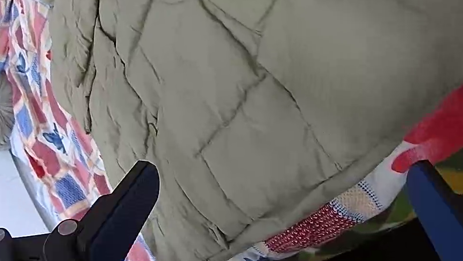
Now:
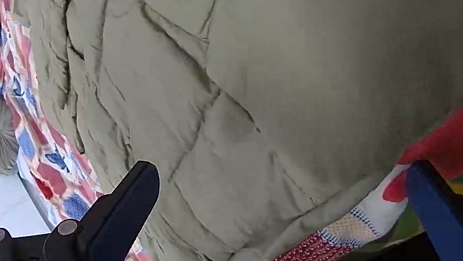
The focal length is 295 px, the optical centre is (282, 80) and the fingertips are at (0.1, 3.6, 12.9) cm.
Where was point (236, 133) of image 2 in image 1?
[276, 110]
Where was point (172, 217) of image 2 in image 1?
[193, 191]
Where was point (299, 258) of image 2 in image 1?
[308, 230]
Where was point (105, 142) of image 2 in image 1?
[126, 121]
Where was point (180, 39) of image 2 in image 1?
[235, 30]
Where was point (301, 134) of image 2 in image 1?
[337, 112]
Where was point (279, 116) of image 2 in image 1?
[318, 98]
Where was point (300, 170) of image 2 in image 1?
[332, 138]
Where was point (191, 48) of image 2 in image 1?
[245, 38]
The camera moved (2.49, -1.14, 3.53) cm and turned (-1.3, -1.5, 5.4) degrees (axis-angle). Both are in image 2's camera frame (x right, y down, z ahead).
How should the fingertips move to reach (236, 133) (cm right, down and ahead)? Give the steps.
Same point in image 1: (276, 110)
Lens distortion: small
Without the rotation = (276, 110) rotated by (1.3, 1.5, -5.4) degrees = (286, 103)
Disparity in x = 286 - 236 = 50 px
Pixels from centre = 286 - 282 = 4 px
Depth = (focal length * move right - pixels from centre * move ahead) / disparity = (295 * 2.49 - 4 * 3.53) / 50 = (734.55 - 14.12) / 50 = 720.43 / 50 = 14.4 cm
Right of the camera = (x - centre x) * depth / focal length = (236 - 282) * 14.4 / 295 = -2.2 cm
Down from the camera = (y - centre y) * depth / focal length = (133 - 80) * 14.4 / 295 = 2.6 cm
Offset = (right, down, depth) - fingertips = (-2.2, 2.6, 14.4) - (0.1, 3.6, 12.9) = (-2.3, -1.0, 1.5) cm
If I closed now, would that point be between the fingertips? no
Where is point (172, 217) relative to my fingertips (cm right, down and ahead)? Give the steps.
Same point in image 1: (193, 191)
Lens distortion: too large to triangulate
Depth: about 20.7 cm
Right of the camera: about -8.9 cm
Down from the camera: about 11.0 cm
Offset = (right, down, depth) - fingertips = (-8.9, 11.0, 20.7) - (0.1, 3.6, 12.9) = (-9.0, 7.4, 7.8) cm
If I closed now, would that point be between the fingertips? no
